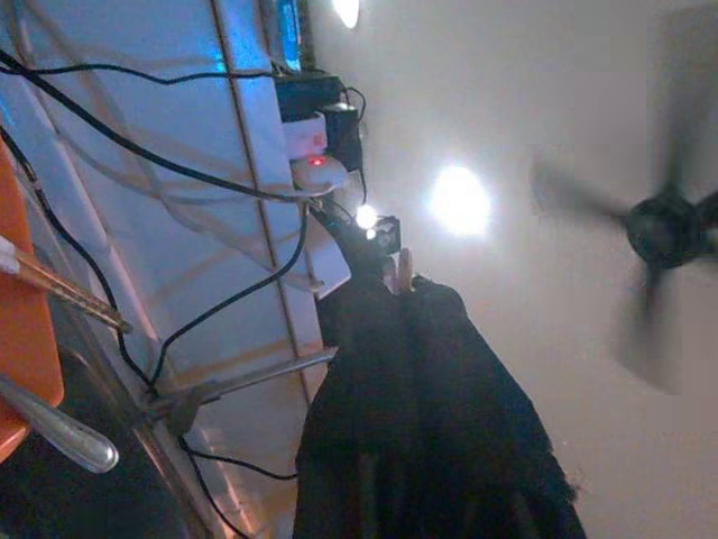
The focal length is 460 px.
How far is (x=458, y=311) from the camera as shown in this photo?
81 mm

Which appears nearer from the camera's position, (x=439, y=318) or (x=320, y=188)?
(x=439, y=318)

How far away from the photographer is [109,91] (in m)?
0.378

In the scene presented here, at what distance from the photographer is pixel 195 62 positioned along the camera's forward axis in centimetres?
39.1

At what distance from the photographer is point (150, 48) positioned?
14.67 inches

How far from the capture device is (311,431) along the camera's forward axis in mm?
63

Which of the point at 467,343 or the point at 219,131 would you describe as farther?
the point at 219,131

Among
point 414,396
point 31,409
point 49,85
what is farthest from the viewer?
point 49,85

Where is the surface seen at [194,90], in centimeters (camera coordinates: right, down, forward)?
(-14.9, -16.2, 40.1)

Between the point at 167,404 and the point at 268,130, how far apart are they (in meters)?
0.352

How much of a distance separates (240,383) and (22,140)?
37.0 cm

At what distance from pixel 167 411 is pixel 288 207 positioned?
29.2 cm

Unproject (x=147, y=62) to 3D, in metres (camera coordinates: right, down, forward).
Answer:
(-0.179, -0.176, 0.376)

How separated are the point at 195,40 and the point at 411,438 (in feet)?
1.363

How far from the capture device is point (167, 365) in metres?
0.561

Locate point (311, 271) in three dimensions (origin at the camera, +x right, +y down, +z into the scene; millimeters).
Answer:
(-63, -2, 561)

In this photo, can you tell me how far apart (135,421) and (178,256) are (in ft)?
0.612

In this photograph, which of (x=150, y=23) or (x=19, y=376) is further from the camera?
(x=150, y=23)

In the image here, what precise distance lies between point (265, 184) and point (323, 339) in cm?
25.0

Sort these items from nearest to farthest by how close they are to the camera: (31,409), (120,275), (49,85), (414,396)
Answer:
(414,396), (31,409), (49,85), (120,275)

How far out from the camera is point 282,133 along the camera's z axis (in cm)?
45.1

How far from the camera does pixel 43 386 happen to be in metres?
0.191

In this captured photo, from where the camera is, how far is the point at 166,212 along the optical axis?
0.465 meters
